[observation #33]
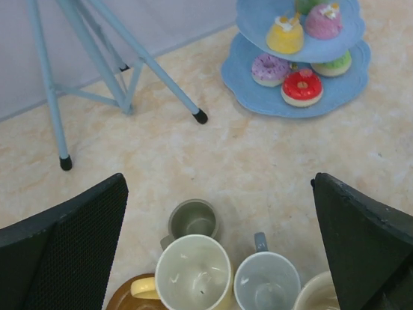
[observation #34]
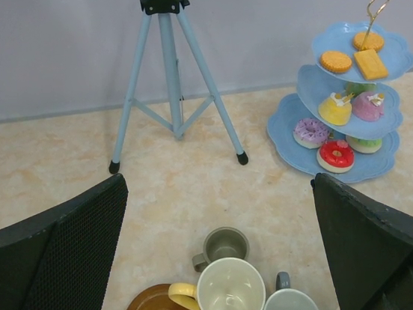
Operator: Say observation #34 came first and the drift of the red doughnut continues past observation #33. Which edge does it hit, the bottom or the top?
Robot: the top
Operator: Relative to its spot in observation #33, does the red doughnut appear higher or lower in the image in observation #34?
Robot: lower
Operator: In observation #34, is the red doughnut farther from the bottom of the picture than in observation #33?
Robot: no
